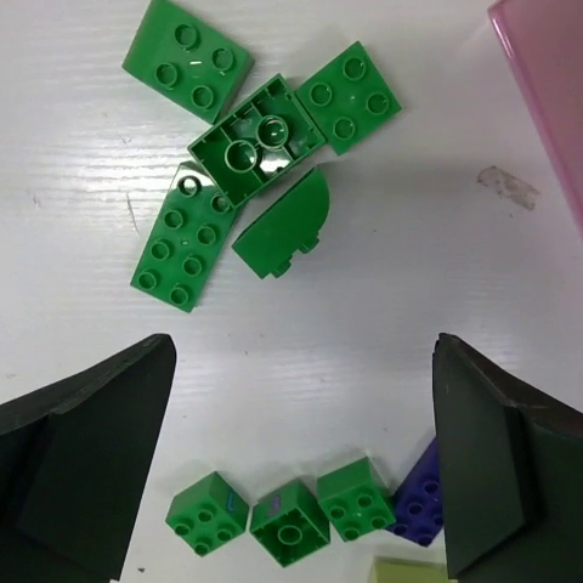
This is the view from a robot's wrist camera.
1. Imagine showing someone this image flipped left-to-right; which object would they see farther left, the purple brick @ (418, 507) or the green brick @ (180, 57)?
the purple brick
2. From the camera's perspective, is 'to the right of the purple brick @ (418, 507)' a wrong description of where the green brick @ (180, 57) is?
yes
3. If you crop this photo from the top edge downward, is the dark green lego @ (352, 497) the last of the two to be cut away, compared with the green brick @ (180, 57)?
yes
